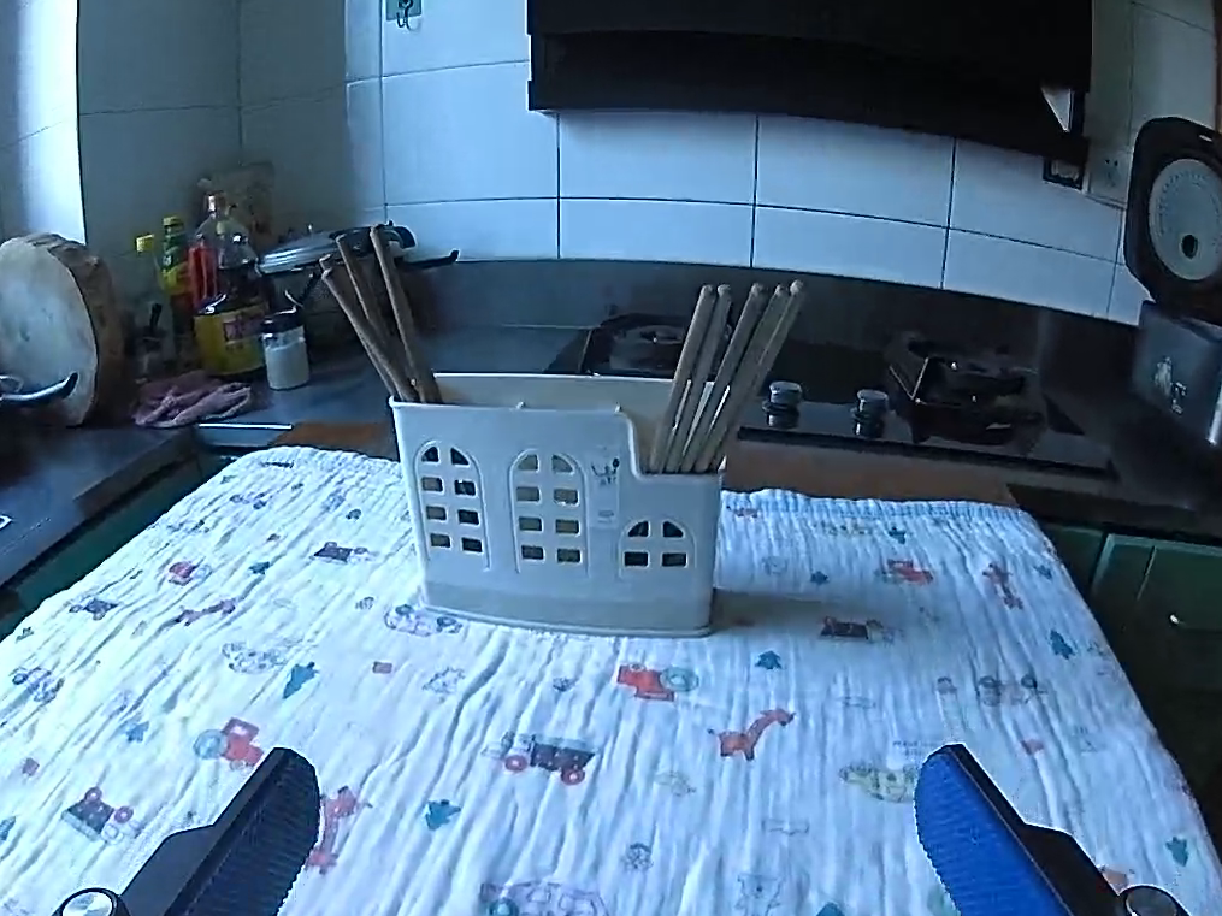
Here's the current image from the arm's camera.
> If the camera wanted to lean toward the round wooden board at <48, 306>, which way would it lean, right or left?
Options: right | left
left
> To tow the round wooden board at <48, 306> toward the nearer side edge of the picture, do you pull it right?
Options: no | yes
no
